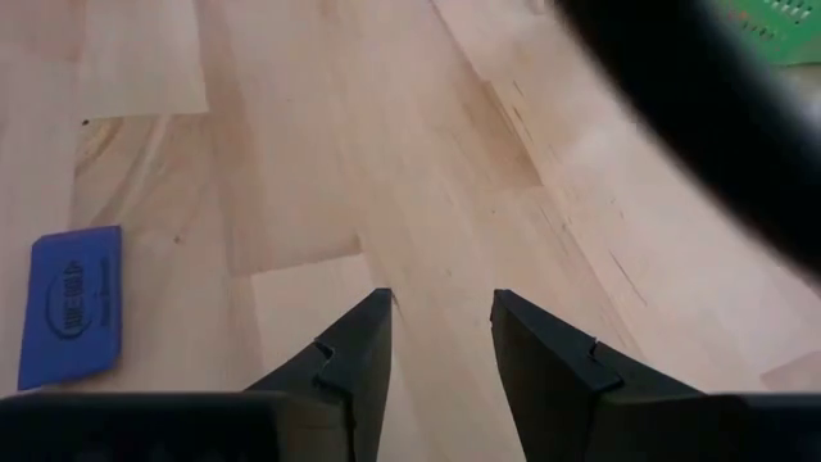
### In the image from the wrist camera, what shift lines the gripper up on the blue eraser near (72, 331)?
Move 0.102 m to the left and 0.009 m down.

